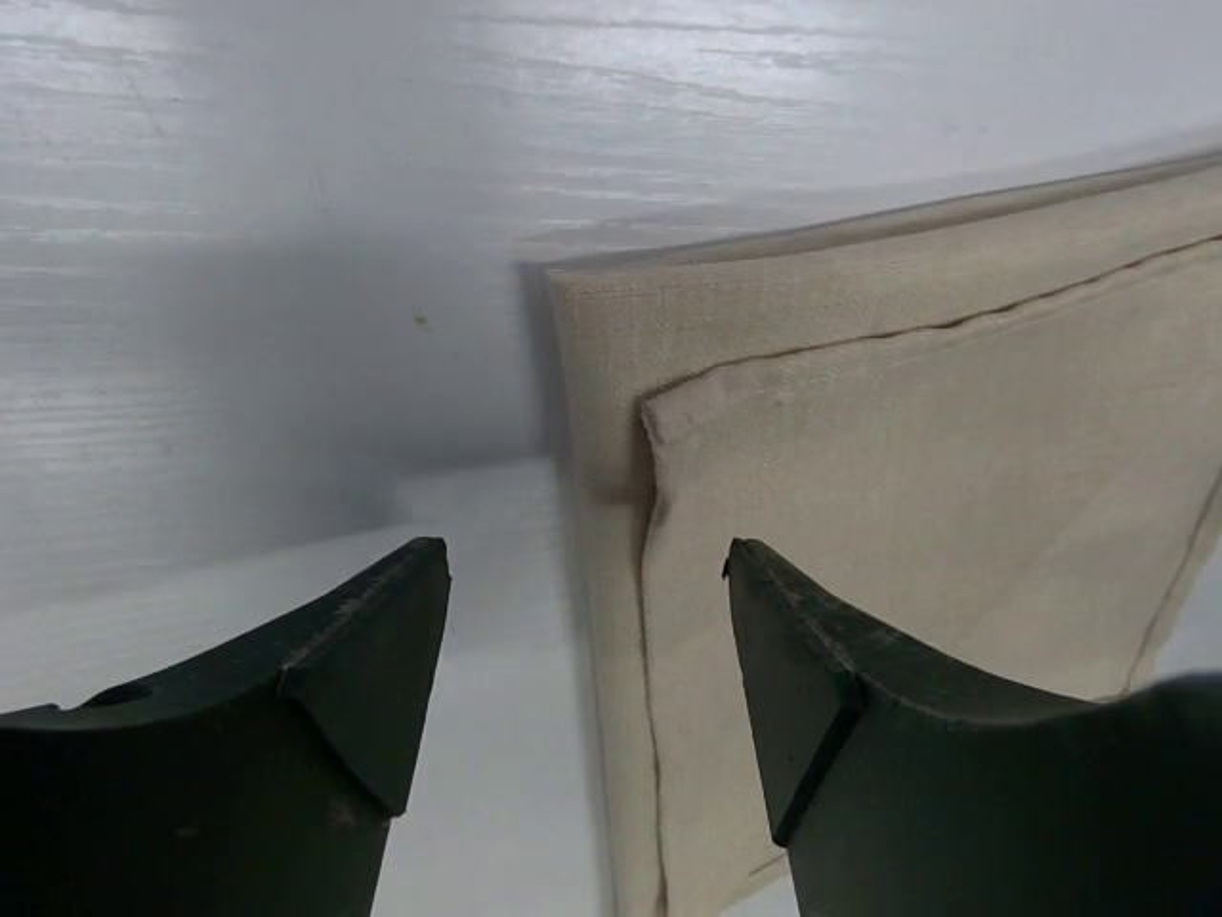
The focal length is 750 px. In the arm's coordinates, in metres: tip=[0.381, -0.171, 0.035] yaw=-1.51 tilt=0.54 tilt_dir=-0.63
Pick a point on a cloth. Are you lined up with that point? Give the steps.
Cloth: pixel (951, 402)
Spot straight below the gripper: (553, 496)
Gap right in the image ≈ 0.109 m
Gap up in the image ≈ 0.007 m
Image right, in the arm's axes = (cos(yaw), sin(yaw)) = (cos(-1.51), sin(-1.51)) = (0.061, -0.998)
Image up, in the arm's axes = (-sin(yaw), cos(yaw)) = (0.998, 0.061)
Move = gap right × image right + gap up × image up = 0.109 × (0.061, -0.998) + 0.007 × (0.998, 0.061) = (0.014, -0.108) m
Target = tip + move = (0.381, -0.171) + (0.014, -0.108) = (0.395, -0.279) m
Distance to move = √(0.014² + (-0.108)²) = 0.109 m
Lined up (within 0.02 m)? 0.109 ≥ 0.02, so no
